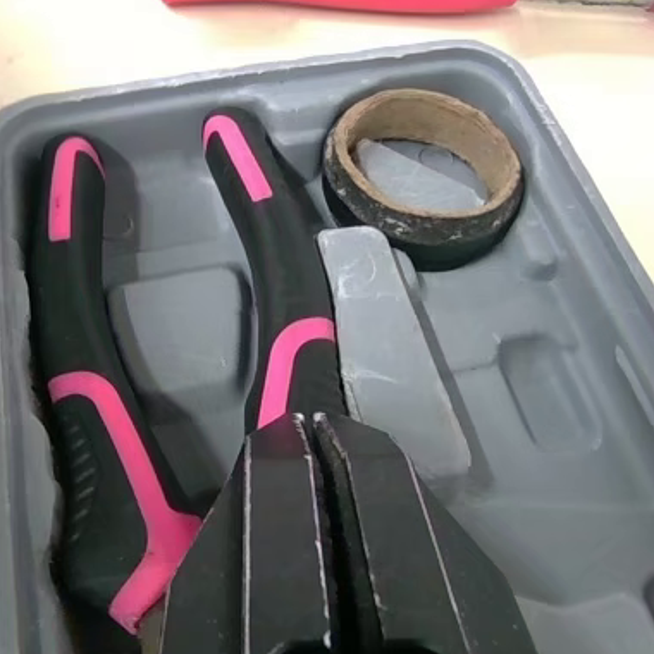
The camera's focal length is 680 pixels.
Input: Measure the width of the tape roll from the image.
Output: 1.7 inches
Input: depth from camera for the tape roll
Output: 5.3 inches
